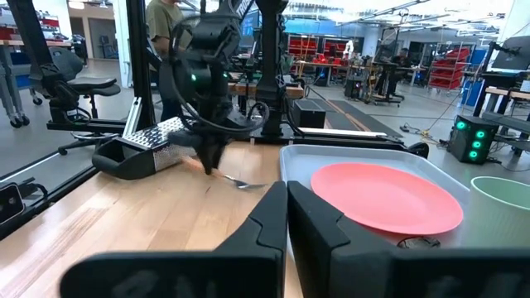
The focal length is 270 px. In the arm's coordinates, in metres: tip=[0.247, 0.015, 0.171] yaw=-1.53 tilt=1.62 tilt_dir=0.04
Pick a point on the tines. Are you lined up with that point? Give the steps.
Tines: pixel (246, 184)
Going straight down, the gripper lands: below the image
Offset right in the image ≈ -0.040 m
Offset up in the image ≈ 0.387 m
Image right, in the arm's axes = (cos(yaw), sin(yaw)) = (cos(-1.53), sin(-1.53)) = (0.041, -0.999)
Image up, in the arm's axes = (-sin(yaw), cos(yaw)) = (0.999, 0.041)
Move = offset right * image right + offset up * image up = -0.040 * (0.041, -0.999) + 0.387 * (0.999, 0.041) = (0.385, 0.056) m
New position = tip + move = (0.247, 0.015) + (0.385, 0.056) = (0.632, 0.071) m
Length of the move = sqrt(0.385^2 + 0.056^2) = 0.389 m
Lined up (within 0.02 m)? 0.389 >= 0.02, so no
